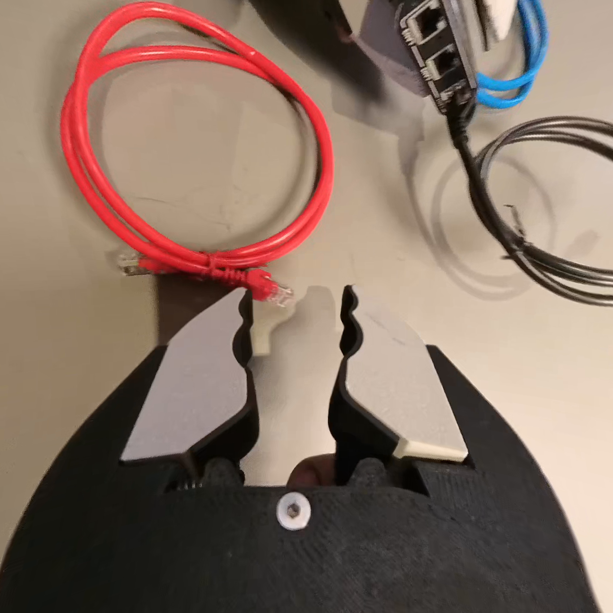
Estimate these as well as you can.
[INFO] the pale table at pixel (516, 376) distance to camera: 20 cm
[INFO] the spot at pixel (39, 320) depth from viewpoint: 14 cm
[INFO] more distant: the spot at pixel (316, 343) or the spot at pixel (438, 187): the spot at pixel (438, 187)
[INFO] farther item, the spot at pixel (595, 410) vs the spot at pixel (198, 451): the spot at pixel (595, 410)
[INFO] the spot at pixel (366, 433) camera range: 7 cm
[INFO] the spot at pixel (583, 93) range from camera: 26 cm
